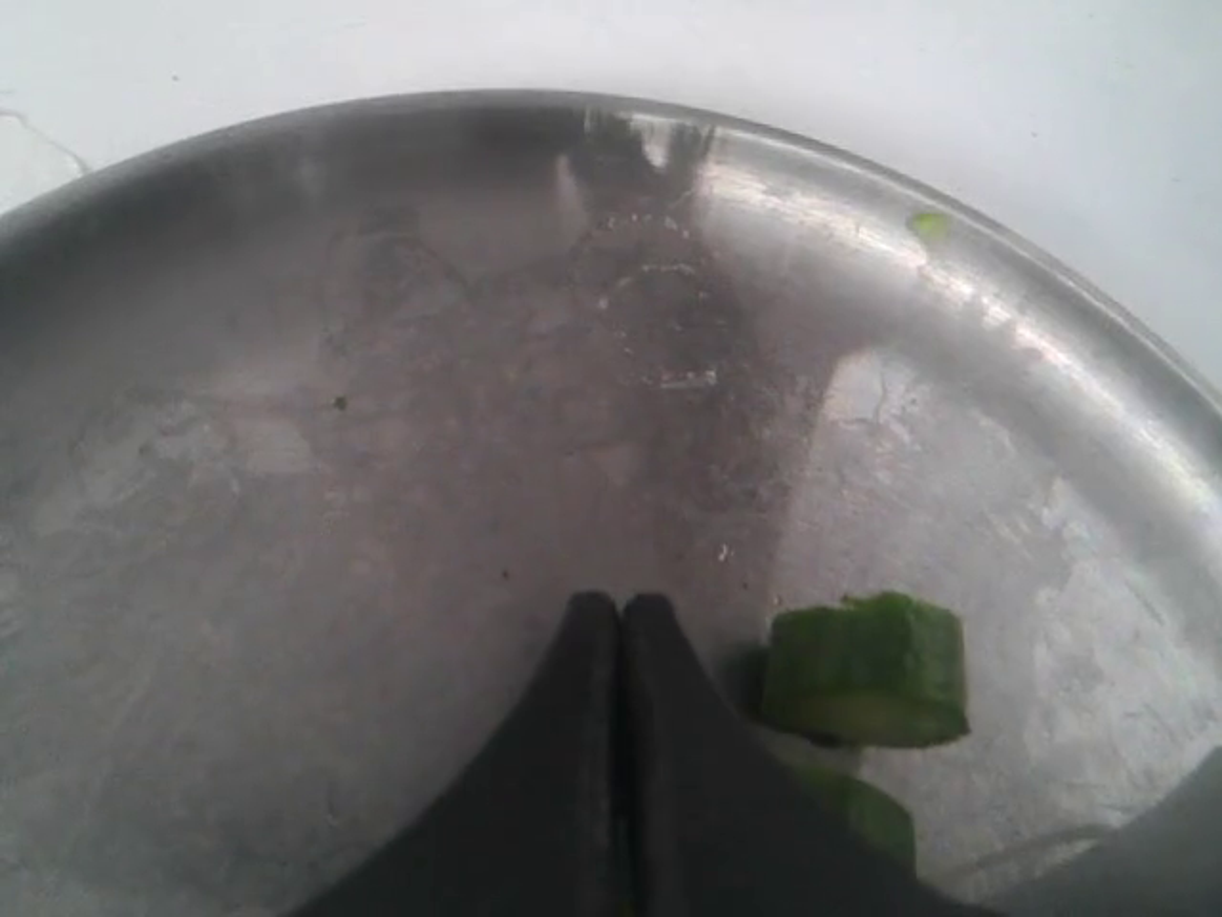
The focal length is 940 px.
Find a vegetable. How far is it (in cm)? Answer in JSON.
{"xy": [863, 673], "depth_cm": 12.0}
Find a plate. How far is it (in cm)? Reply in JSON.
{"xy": [388, 373], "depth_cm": 14.5}
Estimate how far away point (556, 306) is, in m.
0.16
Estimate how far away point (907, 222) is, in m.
0.17
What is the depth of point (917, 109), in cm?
20.1
